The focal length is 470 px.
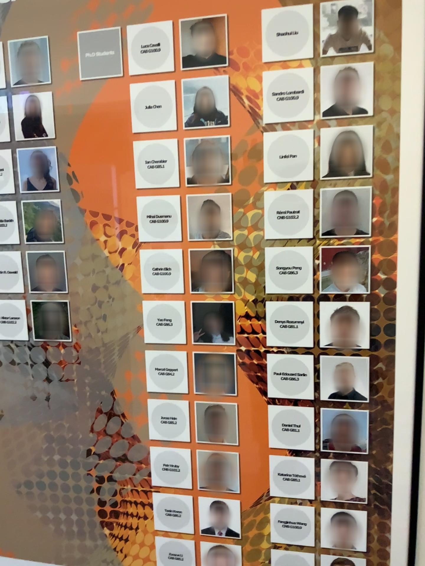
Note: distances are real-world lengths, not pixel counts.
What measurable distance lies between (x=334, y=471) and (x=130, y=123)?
0.66 meters

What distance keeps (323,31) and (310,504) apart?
0.75m

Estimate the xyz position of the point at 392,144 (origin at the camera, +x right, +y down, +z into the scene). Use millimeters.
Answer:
(265, -196, 695)

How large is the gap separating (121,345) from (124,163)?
31 centimetres

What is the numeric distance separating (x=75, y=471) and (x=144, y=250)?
445mm

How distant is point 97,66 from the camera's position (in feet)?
2.52

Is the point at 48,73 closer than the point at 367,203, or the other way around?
the point at 367,203

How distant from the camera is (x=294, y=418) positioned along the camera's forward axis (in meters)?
0.78

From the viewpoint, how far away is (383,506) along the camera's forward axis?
2.55 feet

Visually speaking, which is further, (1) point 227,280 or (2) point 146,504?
(2) point 146,504

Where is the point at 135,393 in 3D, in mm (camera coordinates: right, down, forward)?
(-136, 208, 839)

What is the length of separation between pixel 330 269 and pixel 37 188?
0.52 m

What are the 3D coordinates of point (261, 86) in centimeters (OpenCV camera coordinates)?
(8, -29, 72)

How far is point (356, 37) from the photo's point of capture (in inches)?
26.9

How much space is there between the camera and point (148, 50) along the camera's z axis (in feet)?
2.45

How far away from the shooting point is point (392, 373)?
74 centimetres

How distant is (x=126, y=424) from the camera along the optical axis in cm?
85

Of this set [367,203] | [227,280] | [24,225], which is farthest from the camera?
[24,225]

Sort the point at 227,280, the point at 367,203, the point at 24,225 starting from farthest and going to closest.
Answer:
the point at 24,225, the point at 227,280, the point at 367,203

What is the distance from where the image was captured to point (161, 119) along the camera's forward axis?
29.8 inches

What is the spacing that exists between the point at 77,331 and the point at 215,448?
0.32 m

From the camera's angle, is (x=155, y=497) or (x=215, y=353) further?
(x=155, y=497)

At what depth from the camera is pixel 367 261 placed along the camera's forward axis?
725mm
